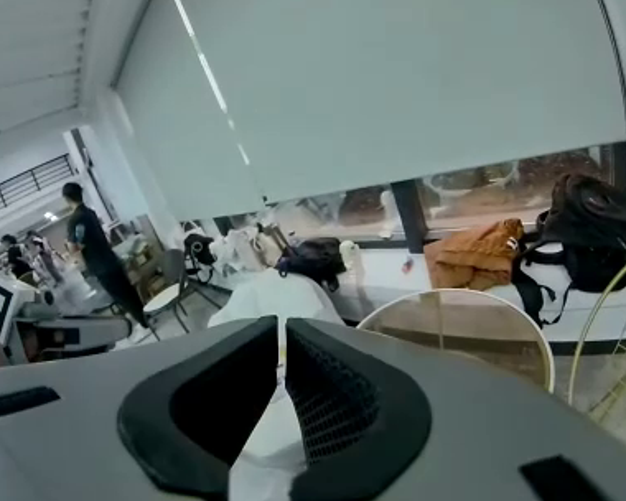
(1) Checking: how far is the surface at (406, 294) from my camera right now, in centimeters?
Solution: 105.8
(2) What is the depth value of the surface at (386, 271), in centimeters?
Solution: 120.0
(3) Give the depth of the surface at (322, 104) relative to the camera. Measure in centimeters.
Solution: 95.1
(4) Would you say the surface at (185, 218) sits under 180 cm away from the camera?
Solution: no
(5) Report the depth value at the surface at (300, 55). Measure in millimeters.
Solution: 850
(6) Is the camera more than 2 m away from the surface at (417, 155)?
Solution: no
